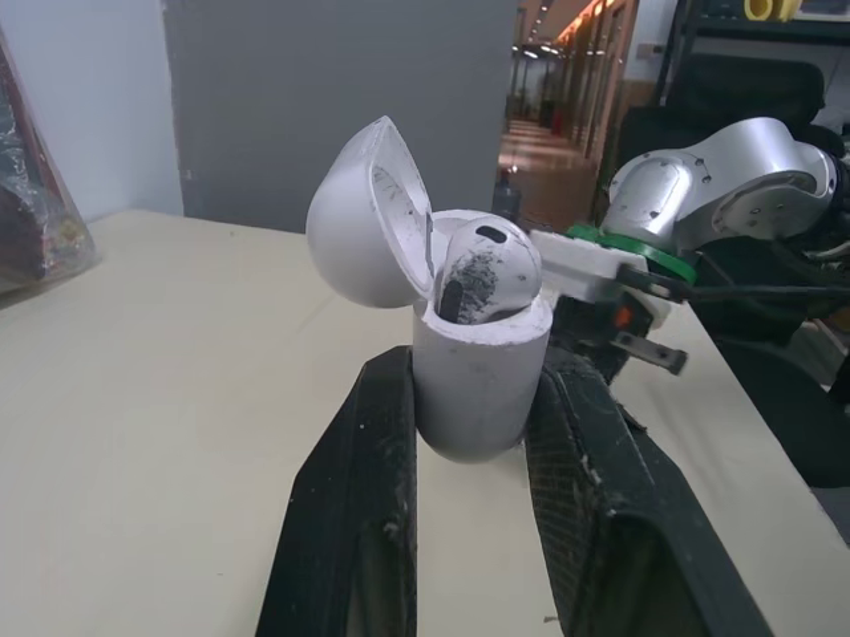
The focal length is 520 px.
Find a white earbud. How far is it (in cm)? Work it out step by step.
Pixel: (492, 282)
Edges: (489, 216), (489, 320)
Apparent size = 320 − 216 = 104 px
Actual size ≈ 1.5 cm
Distance = focal length × actual size / apparent size = 520 × 1.5 / 104 = 7.5 cm
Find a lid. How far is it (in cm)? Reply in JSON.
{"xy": [369, 209], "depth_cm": 7.0}
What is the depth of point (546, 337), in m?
0.075
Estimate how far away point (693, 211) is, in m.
0.294
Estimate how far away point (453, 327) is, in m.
0.073
